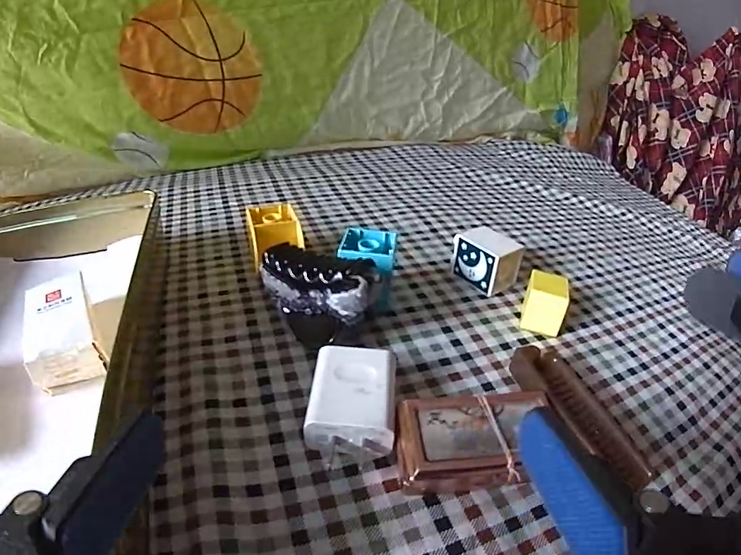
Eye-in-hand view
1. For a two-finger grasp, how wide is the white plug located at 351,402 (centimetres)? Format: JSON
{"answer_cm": 3.7}
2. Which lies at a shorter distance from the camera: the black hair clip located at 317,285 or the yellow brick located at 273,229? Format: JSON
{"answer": "black hair clip"}
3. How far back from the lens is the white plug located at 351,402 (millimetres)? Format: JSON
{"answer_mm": 178}
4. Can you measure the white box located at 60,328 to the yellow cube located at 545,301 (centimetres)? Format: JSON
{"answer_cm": 27.4}
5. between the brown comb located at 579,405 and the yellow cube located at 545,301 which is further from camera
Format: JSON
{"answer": "yellow cube"}
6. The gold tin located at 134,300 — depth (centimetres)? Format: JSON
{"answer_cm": 19.5}
